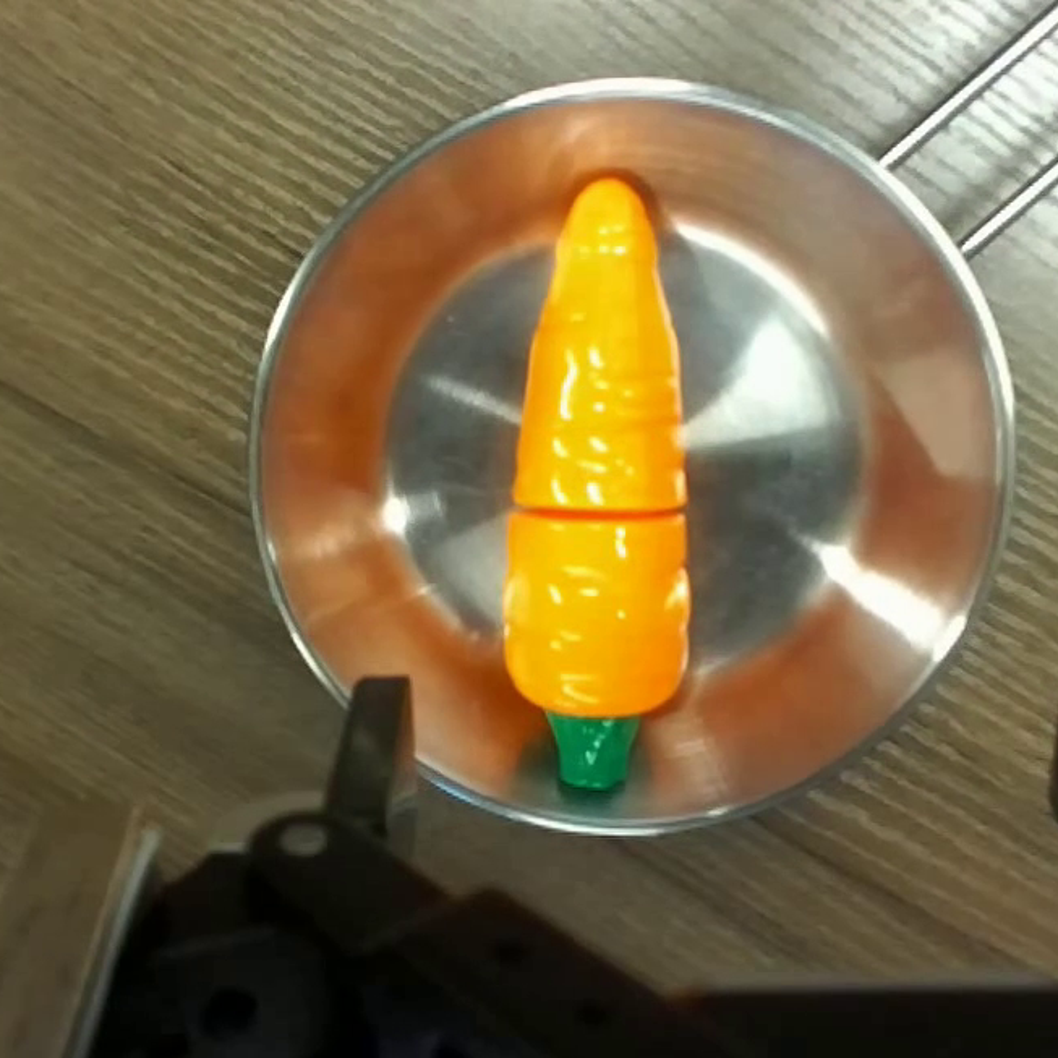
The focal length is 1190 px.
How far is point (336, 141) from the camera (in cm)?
22.9
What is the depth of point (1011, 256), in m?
0.223
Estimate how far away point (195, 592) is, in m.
0.249
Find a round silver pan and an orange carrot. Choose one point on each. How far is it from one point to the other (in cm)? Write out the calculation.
Round silver pan: pixel (935, 388), depth ≈ 21.3 cm
Orange carrot: pixel (600, 436), depth ≈ 19.9 cm
Gap across the image ≈ 6.2 cm
Depth gap = 21.3 − 19.9 = 1.4 cm
Total distance = √(gap across the image² + depth gap²) = √(6.2² + 1.4²) = 6.4 cm
